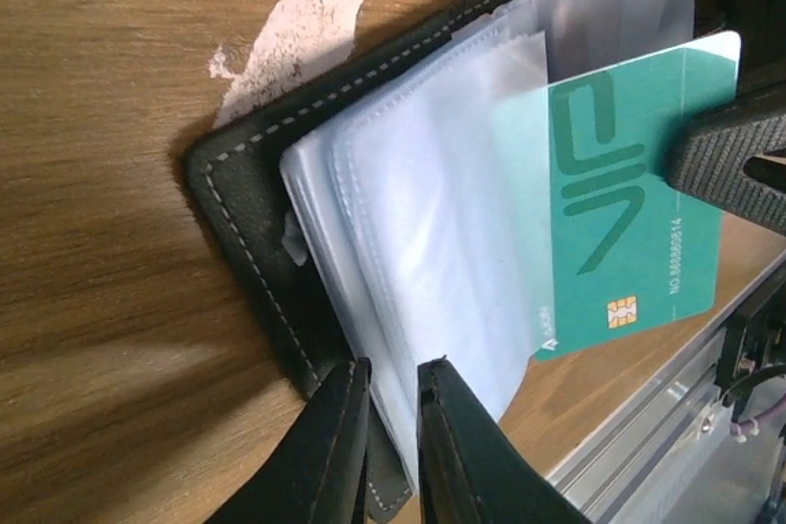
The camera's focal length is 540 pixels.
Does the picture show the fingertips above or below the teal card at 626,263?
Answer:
The fingertips appear below the teal card at 626,263 in the picture.
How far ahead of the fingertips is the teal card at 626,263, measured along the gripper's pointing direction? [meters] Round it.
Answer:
Roughly 0.05 m.
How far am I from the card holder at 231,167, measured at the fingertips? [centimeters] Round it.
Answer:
Roughly 5 cm.
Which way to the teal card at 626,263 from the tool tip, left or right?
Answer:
Looks like right.
